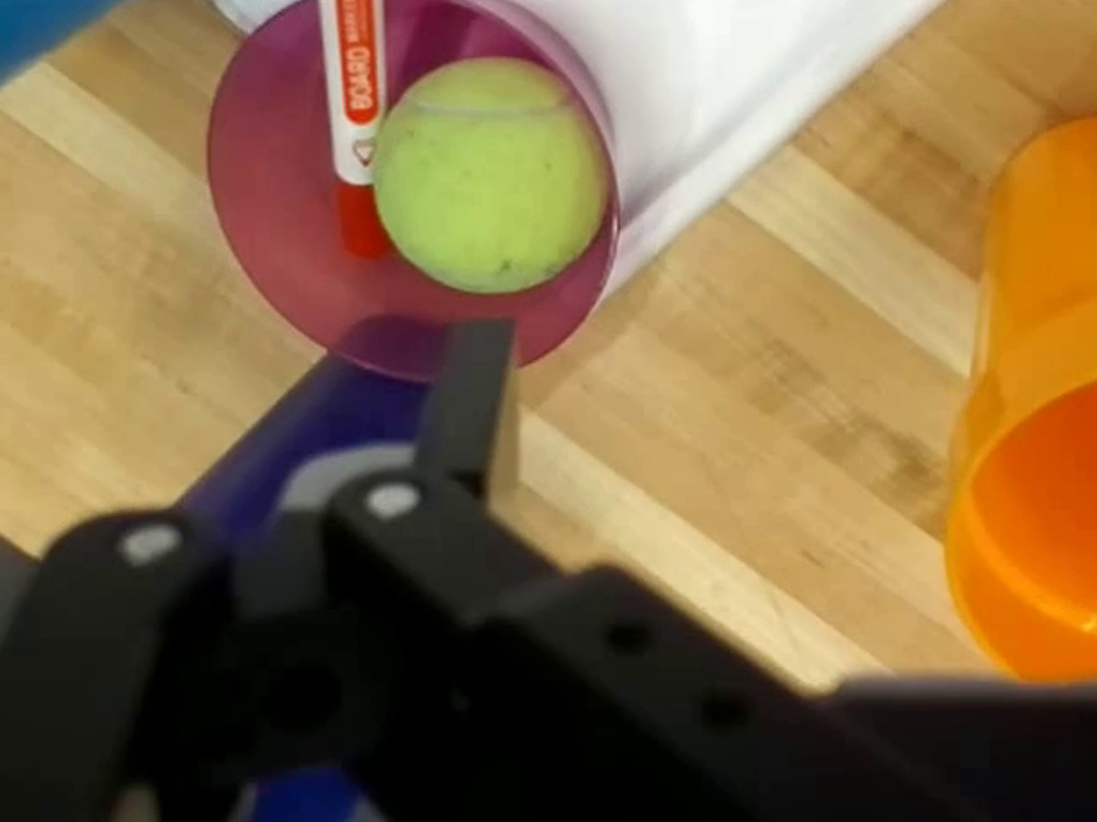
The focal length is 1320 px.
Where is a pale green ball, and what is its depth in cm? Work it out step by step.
Position in the image: (488, 166)
Edges: (452, 63), (522, 288)
Span in pixels = sqrt((522 - 452)^2 + (288 - 63)^2) = 236 px
Actual span: about 6.2 cm
Distance = focal length * actual span / span in pixels = 1320 * 6.2 / 236 = 34.7 cm
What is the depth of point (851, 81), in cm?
36.6
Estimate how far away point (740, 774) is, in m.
0.077
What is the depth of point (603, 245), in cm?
36.5
